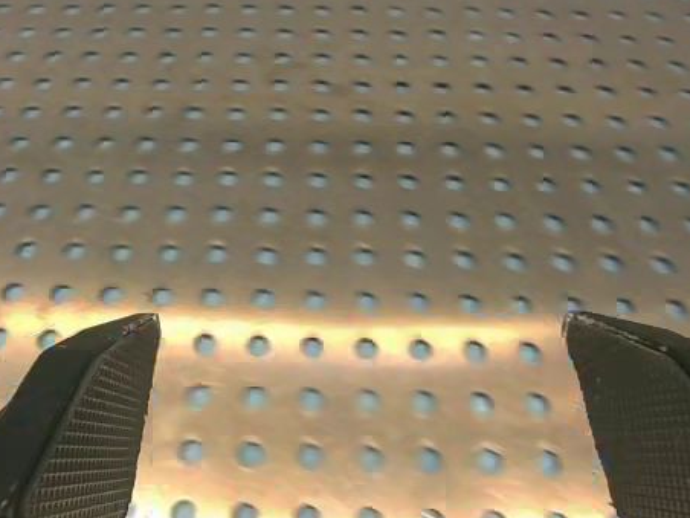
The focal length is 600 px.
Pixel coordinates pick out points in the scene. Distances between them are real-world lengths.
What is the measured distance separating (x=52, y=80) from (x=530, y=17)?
0.209 metres

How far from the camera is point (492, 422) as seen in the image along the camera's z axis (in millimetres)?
176

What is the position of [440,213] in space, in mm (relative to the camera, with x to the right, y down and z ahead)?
(33, -16, 216)

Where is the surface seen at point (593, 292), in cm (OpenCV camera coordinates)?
(8.0, 1.1, 20.3)

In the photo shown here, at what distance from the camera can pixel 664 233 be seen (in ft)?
0.715

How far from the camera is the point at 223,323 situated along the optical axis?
0.619 feet

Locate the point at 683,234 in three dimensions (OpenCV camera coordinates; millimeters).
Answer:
(116, -8, 218)

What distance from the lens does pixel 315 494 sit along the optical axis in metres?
0.162

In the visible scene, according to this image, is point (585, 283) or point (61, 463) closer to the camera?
point (61, 463)

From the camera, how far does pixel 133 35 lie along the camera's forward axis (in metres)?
0.261

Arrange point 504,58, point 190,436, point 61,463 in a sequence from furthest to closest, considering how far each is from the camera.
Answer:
point 504,58 → point 190,436 → point 61,463

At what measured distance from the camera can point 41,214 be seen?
206 millimetres

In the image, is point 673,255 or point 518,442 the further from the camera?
point 673,255

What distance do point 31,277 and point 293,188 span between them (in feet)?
0.311

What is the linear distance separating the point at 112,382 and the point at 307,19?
0.229 metres

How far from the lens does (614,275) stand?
207 millimetres

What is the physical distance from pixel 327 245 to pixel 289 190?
0.089 feet

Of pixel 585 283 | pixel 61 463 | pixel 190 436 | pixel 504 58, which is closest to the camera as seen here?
pixel 61 463

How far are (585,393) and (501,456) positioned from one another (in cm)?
8.0

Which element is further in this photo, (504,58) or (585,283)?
(504,58)

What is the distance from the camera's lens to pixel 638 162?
0.768ft

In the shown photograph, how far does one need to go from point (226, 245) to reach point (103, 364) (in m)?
0.130

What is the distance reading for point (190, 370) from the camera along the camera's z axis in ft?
0.588
